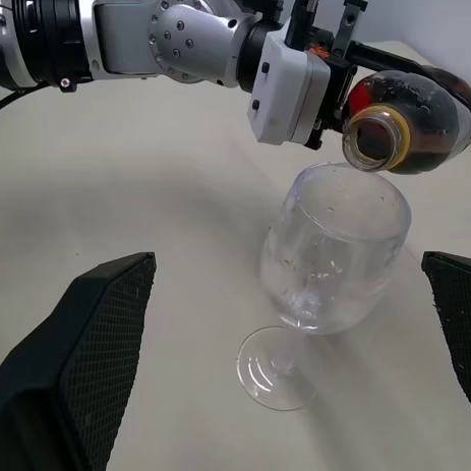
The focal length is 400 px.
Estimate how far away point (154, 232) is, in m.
0.389
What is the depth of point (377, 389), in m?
0.309
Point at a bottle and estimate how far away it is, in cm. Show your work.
Pixel: (406, 125)
Edge pixels: (410, 73), (410, 173)
Apparent size = 173 − 73 = 100 px
Physical size ≈ 5.0 cm
Depth = focal length × physical size / apparent size = 400 × 5.0 / 100 = 20.0 cm
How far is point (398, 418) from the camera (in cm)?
29.5
